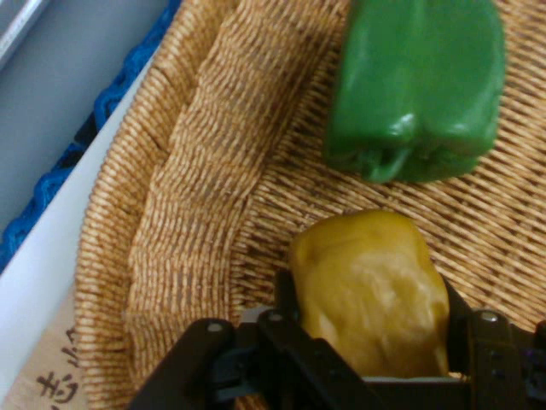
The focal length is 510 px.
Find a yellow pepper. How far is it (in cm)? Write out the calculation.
Pixel: (358, 257)
Endpoints: (301, 313), (445, 285)
Apparent span = √((445 − 301)² + (313 − 285)²) = 147 px
True span ≈ 4.4 cm
Depth = focal length × true span ÷ apparent span = 510 × 4.4 ÷ 147 = 15.3 cm
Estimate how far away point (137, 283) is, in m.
0.205
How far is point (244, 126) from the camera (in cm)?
24.1
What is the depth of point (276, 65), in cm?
24.5
